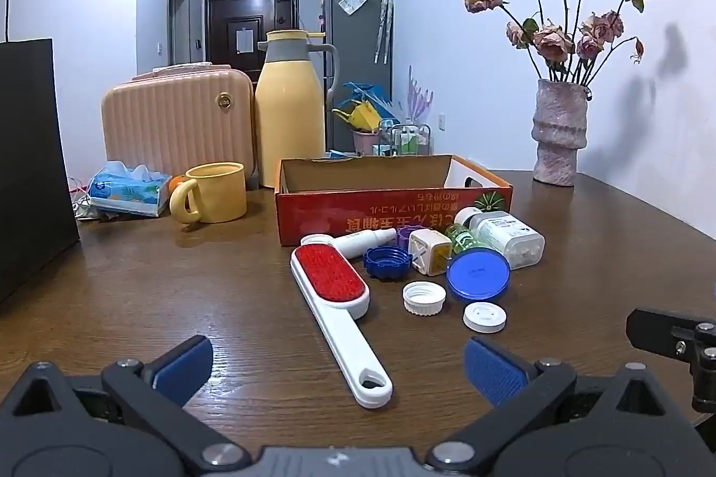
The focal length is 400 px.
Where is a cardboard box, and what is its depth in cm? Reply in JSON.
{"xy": [319, 196], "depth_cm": 48.1}
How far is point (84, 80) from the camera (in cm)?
234.7
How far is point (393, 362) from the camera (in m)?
0.301
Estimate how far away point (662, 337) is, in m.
0.121
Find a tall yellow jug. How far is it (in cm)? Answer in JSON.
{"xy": [289, 93], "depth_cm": 69.3}
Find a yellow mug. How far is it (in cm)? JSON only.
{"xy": [213, 196], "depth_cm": 57.3}
